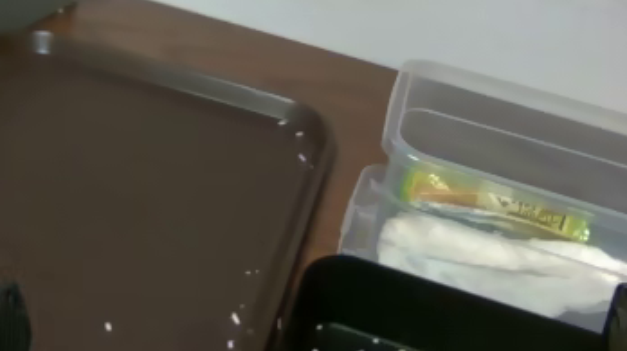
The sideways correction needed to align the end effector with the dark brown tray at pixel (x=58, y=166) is 16.2 centimeters to the left.
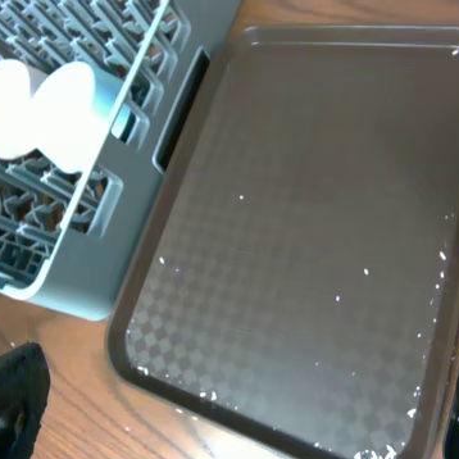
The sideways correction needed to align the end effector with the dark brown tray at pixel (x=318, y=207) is 6.4 centimeters to the right.
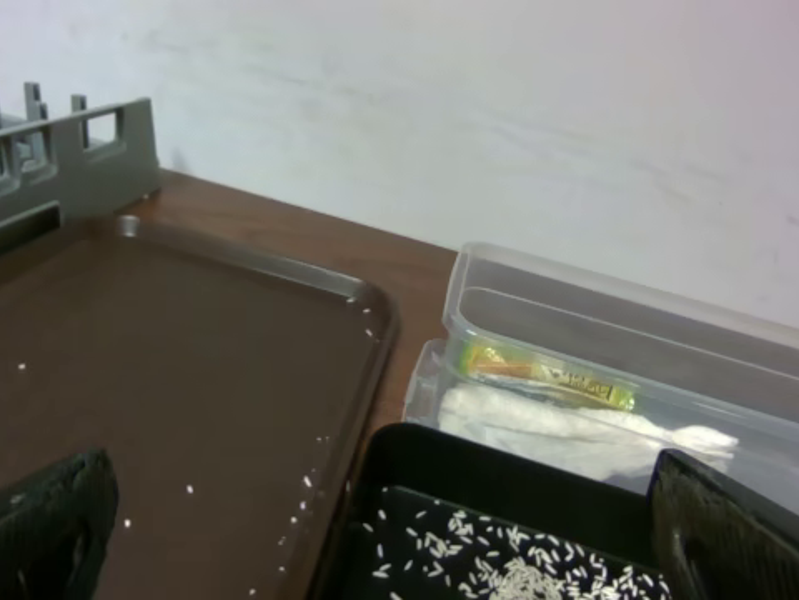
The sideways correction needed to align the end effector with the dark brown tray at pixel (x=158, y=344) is 15.1 centimeters to the left.
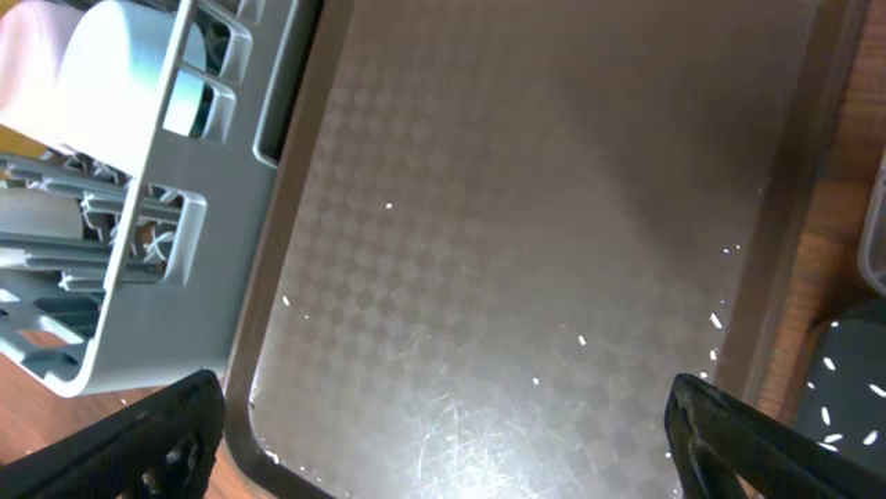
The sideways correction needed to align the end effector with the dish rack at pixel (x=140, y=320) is 17.9 centimeters to the left.
